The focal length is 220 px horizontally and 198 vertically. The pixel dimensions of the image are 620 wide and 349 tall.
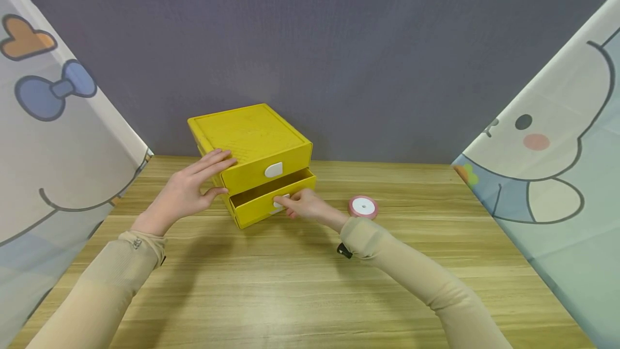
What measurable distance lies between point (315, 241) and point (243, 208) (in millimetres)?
200

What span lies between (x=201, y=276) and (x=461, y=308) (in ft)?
1.451

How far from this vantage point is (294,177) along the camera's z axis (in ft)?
1.641

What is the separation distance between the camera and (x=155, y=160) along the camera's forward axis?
2.181ft

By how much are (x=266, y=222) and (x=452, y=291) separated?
15.50 inches

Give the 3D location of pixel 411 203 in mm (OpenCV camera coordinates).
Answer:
(282, 93, 621)

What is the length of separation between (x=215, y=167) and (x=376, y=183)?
1.592 ft

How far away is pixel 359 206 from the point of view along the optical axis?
1.896 ft

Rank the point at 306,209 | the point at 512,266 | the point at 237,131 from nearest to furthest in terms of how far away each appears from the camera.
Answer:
the point at 306,209, the point at 237,131, the point at 512,266

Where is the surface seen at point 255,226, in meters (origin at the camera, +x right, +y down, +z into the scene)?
(-0.138, 0.139, 0.532)

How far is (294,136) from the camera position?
45.2 cm

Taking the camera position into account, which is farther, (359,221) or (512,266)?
(512,266)

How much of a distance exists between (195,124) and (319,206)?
318mm

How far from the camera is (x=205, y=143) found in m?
0.410

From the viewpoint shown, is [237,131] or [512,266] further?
[512,266]

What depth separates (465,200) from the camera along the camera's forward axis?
65.3 cm

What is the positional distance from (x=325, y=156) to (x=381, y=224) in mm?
293

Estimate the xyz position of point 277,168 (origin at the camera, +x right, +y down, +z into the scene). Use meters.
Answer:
(-0.066, -0.013, 0.420)

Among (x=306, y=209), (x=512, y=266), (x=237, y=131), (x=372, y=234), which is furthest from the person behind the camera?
(x=512, y=266)

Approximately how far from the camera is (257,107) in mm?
518

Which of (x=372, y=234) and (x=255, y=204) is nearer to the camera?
(x=372, y=234)

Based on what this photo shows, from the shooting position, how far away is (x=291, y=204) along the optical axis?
1.373 ft

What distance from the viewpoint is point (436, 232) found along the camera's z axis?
1.831 feet
